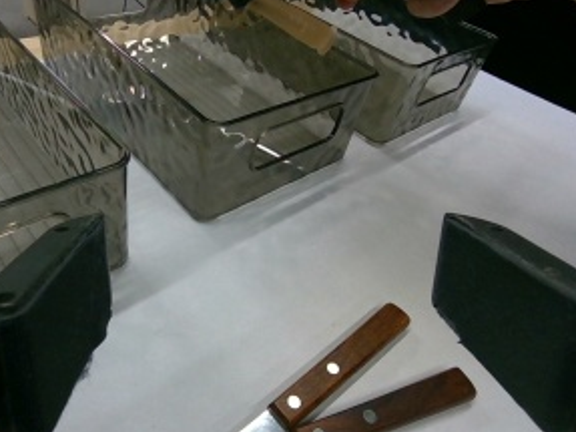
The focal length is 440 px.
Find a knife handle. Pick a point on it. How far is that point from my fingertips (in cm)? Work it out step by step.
Where the fingertips would meet: pixel (275, 236), depth ≈ 11.4 cm
Knife handle: pixel (350, 356), depth ≈ 21.7 cm
Forward = object depth − fingertip depth = 21.7 − 11.4 = 10.3 cm
Right of the fingertips ≈ 4.6 cm
Down from the fingertips ≈ 6.7 cm
Straight-line distance = √(forward² + right² + down²) = √(10.3² + 4.6² + 6.7²) = 13.1 cm
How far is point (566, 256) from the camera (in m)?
0.311
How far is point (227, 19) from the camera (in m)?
0.422
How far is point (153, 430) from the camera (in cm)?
18.9
